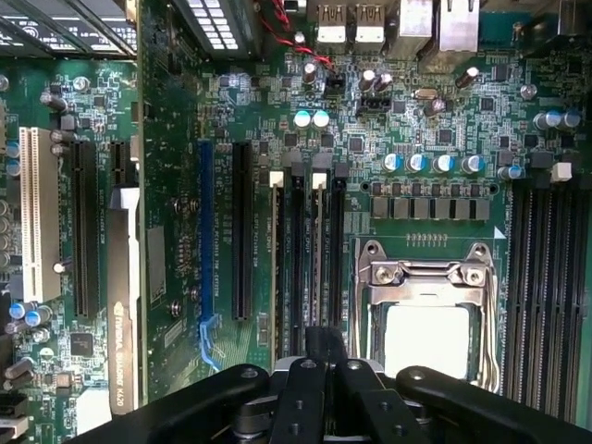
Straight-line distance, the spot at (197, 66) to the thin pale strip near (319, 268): 115mm.
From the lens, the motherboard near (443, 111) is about 185mm away.
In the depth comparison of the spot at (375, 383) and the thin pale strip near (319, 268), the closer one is the spot at (375, 383).
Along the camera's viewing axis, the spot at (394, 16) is 161mm out.
